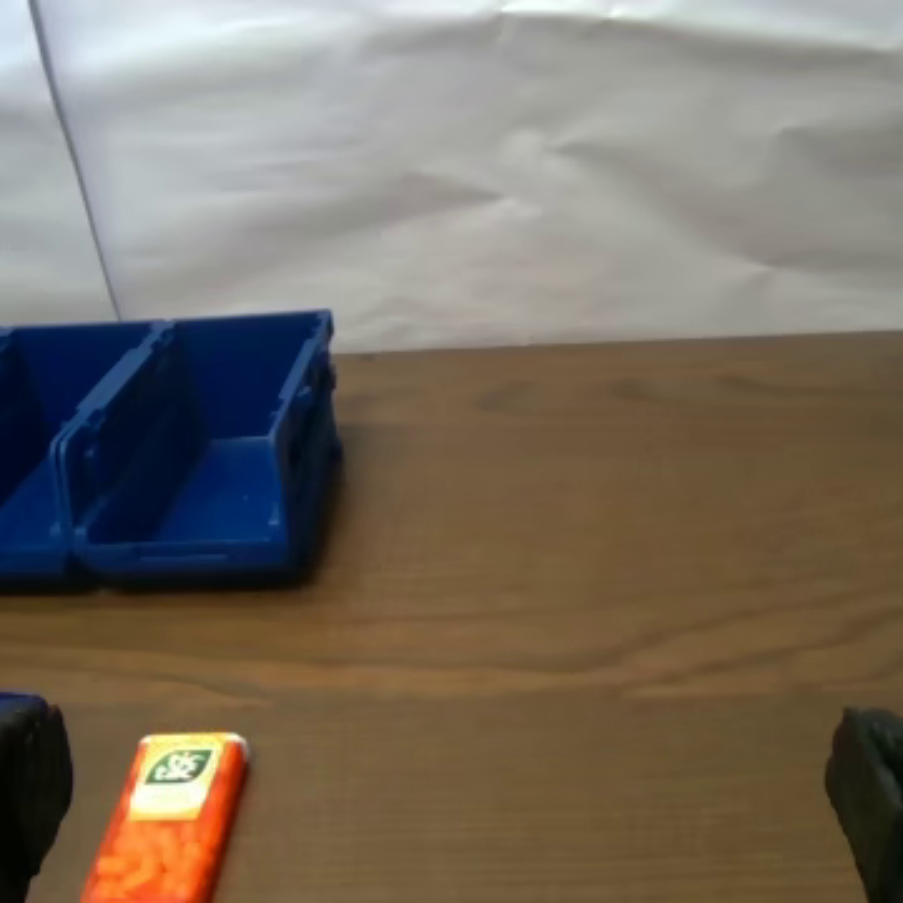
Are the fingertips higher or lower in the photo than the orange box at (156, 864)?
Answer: The fingertips are higher in the photo.
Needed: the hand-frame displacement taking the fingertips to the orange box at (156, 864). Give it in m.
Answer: 0.094 m to the left, 0.154 m down and 0.086 m forward to get there.
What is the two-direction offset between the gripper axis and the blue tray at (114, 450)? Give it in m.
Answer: The in-plane displacement from the gripper axis to the blue tray at (114, 450) amounts to 0.168 m to the left and 0.107 m down.
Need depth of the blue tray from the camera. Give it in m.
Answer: Looks like 0.389 m.
